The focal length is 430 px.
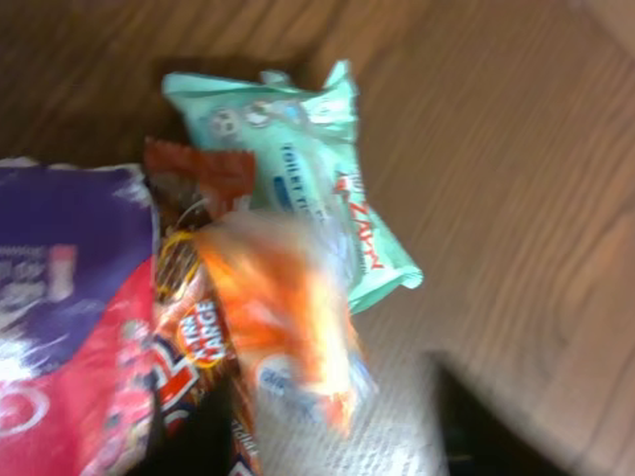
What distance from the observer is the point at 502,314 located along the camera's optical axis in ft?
0.820

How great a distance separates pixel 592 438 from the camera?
270 mm

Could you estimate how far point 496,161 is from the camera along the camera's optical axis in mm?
249

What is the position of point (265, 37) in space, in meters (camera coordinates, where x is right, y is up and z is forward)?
(-0.025, 0.098, 0.209)

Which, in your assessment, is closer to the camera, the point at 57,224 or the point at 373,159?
the point at 57,224

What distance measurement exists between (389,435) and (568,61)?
9.86 inches

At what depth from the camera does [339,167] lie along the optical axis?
0.174m

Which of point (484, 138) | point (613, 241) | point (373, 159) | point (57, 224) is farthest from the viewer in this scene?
point (613, 241)

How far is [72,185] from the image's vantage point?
140 mm

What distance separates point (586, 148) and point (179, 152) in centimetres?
24.8

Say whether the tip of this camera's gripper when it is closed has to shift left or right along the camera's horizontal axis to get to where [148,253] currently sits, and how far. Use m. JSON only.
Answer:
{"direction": "left", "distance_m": 0.058}

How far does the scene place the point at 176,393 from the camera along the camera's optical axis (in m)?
0.165

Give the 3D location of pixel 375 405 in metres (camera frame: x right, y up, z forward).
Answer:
(0.030, -0.088, 0.226)

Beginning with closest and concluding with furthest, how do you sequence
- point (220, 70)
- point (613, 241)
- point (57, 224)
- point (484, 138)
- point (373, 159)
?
point (57, 224), point (220, 70), point (373, 159), point (484, 138), point (613, 241)

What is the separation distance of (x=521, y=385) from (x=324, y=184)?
0.182 meters

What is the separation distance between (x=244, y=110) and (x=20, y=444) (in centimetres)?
13.4

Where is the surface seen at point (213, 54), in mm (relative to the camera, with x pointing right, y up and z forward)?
(-49, 86, 202)

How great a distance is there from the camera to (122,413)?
139mm

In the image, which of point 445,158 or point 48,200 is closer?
point 48,200

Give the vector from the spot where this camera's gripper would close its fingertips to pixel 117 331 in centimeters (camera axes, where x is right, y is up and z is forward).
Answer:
(-6.6, 0.4, 4.5)

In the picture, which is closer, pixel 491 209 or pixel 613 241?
pixel 491 209

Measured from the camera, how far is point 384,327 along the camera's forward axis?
0.747 ft

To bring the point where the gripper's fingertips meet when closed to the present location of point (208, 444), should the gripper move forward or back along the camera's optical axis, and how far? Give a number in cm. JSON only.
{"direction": "back", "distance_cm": 1.8}

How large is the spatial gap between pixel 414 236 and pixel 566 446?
0.558 ft

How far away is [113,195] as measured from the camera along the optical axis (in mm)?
143

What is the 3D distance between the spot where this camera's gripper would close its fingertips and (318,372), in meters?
0.049

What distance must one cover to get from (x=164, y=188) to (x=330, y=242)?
7.3 centimetres
